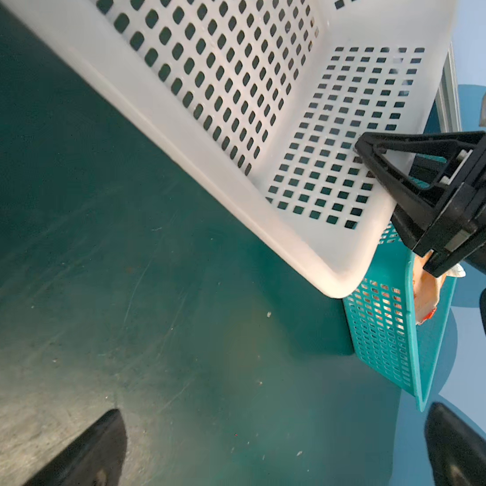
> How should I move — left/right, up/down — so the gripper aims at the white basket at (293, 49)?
Right 19 millimeters / up 104 millimeters
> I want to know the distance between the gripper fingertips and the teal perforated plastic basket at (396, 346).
Roughly 318 millimeters
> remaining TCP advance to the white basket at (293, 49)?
Roughly 247 millimeters
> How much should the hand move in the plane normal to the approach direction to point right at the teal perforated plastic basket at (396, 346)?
Right 150 millimeters / down 194 millimeters
